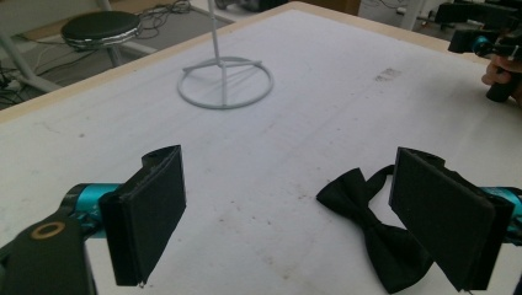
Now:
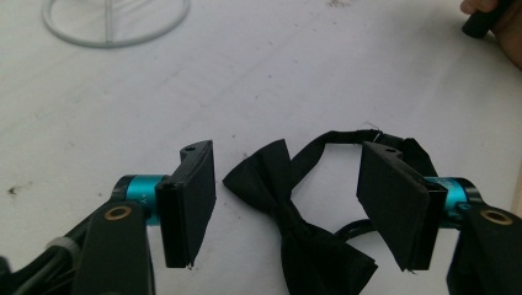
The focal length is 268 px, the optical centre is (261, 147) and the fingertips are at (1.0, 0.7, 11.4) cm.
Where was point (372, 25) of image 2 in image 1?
[411, 93]
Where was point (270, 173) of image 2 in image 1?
[351, 190]
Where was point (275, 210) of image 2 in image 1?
[358, 214]
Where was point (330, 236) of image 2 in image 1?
[402, 230]
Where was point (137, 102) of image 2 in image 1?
[247, 144]
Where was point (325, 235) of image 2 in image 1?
[398, 230]
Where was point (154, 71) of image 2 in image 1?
[256, 125]
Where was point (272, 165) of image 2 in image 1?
[352, 185]
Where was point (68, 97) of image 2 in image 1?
[202, 140]
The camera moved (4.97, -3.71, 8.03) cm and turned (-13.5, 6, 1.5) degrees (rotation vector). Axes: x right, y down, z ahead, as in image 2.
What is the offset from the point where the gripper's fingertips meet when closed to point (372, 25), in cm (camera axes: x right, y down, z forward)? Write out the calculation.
Same point in image 1: (411, 93)
Lens distortion: small
With the camera's turn undone = (411, 93) rotated by (13.5, -6, -1.5) degrees = (384, 24)
Parallax in x = 384 - 372 = 12 px
Pixels from centre = 384 - 261 = 123 px
Depth = (focal length * move right - pixels from centre * move ahead) / parallax = (268 * 4.97 - 123 * 8.03) / 12 = (1331.96 - 987.69) / 12 = 344.27 / 12 = 28.7 cm
Right of the camera ~ 12.0 cm
Down from the camera ~ -13.3 cm
From the fingertips = (right, down, depth) - fingertips = (12.0, -13.3, 28.7) - (1.0, 0.7, 11.4) = (11.0, -14.0, 17.3) cm
Would closing now pinch that exact spot? no
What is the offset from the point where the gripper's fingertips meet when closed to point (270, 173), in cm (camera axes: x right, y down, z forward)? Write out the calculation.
Same point in image 1: (351, 190)
Lens distortion: small
With the camera's turn undone = (351, 190) rotated by (13.5, -6, -1.5) degrees = (320, 124)
Parallax in x = 320 - 270 = 50 px
Pixels from centre = 320 - 261 = 59 px
Depth = (focal length * move right - pixels from centre * move ahead) / parallax = (268 * 4.97 - 59 * 8.03) / 50 = (1331.96 - 473.77) / 50 = 858.19 / 50 = 17.2 cm
Right of the camera = (x - centre x) * depth / focal length = (270 - 261) * 17.2 / 268 = 0.6 cm
Down from the camera = (y - centre y) * depth / focal length = (173 - 147) * 17.2 / 268 = 1.7 cm
From the fingertips = (right, down, depth) - fingertips = (0.6, 1.7, 17.2) - (1.0, 0.7, 11.4) = (-0.4, 1.0, 5.8) cm
Would closing now pinch that exact spot? no
